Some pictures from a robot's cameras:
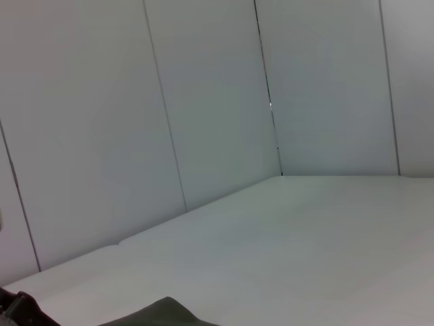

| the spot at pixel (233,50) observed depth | 117.9 cm |
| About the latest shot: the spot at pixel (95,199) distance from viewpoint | 92.3 cm |
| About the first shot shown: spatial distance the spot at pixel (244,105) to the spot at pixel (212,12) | 27.1 cm |
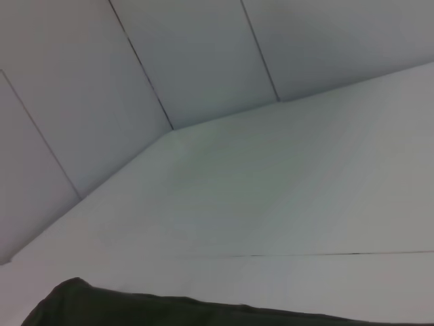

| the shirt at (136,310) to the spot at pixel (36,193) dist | 55.2 cm |
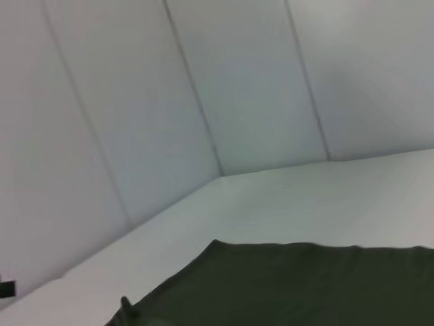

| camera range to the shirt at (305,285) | 52.8 cm |
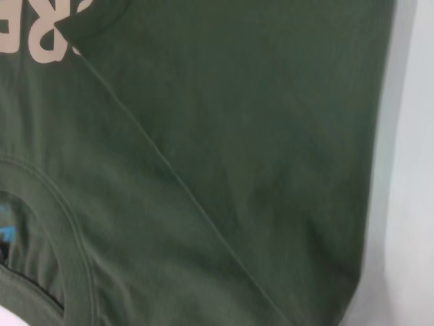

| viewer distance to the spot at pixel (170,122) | 22.6 cm |
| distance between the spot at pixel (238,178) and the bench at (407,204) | 7.8 cm |
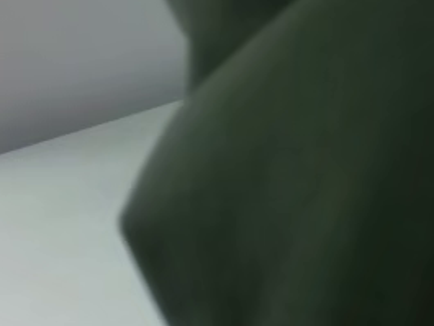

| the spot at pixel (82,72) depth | 69.2 cm |
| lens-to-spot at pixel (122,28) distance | 68.7 cm |
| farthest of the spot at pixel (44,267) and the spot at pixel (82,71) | the spot at pixel (82,71) |
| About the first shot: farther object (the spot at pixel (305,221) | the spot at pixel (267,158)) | the spot at pixel (267,158) |
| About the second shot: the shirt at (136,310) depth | 47.4 cm |
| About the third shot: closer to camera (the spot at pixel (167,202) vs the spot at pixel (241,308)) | the spot at pixel (241,308) |
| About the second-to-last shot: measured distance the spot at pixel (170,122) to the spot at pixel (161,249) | 7.0 cm |
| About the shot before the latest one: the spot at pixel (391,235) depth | 18.2 cm |
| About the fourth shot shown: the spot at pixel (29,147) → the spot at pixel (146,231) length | 10.1 cm |
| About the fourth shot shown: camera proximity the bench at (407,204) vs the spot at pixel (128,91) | the bench at (407,204) |
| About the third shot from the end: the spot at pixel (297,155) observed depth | 109.8 cm |
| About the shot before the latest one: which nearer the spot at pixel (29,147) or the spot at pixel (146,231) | the spot at pixel (146,231) |
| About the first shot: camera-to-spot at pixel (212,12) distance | 112.8 cm |
